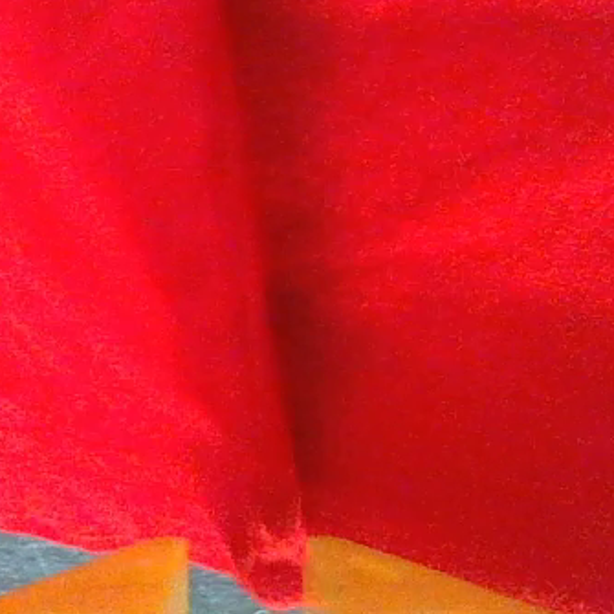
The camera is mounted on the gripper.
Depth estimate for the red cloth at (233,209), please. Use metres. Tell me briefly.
Approximately 0.100 m.
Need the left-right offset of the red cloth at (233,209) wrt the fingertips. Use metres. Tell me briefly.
About 0.002 m to the left.
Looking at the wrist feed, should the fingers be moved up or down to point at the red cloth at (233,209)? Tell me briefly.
Up, in the image.
